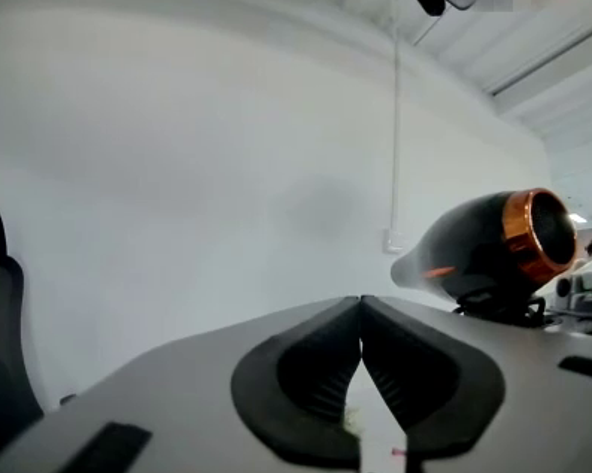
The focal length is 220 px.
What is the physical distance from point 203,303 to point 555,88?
2345mm

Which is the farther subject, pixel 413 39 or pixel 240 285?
pixel 413 39

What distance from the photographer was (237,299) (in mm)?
728

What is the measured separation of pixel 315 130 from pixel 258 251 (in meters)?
0.500

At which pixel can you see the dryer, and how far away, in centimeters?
(491, 249), 11.4 centimeters

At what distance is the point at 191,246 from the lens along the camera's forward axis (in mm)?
718

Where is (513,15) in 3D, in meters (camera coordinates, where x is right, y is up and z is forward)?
(1.137, 1.228, 0.478)

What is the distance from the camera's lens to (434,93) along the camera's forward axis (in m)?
0.975

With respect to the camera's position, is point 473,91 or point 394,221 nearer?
point 394,221

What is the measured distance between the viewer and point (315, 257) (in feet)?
2.572

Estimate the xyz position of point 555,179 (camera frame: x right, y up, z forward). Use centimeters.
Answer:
(319.3, 57.8, 155.7)

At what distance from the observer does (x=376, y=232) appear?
2.731 ft

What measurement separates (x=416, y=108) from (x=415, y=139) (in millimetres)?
209

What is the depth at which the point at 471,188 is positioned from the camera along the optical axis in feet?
3.173

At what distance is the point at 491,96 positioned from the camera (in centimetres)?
112.1

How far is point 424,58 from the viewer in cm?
98.9

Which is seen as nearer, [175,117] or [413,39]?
[175,117]

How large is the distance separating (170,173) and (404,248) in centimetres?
89.9
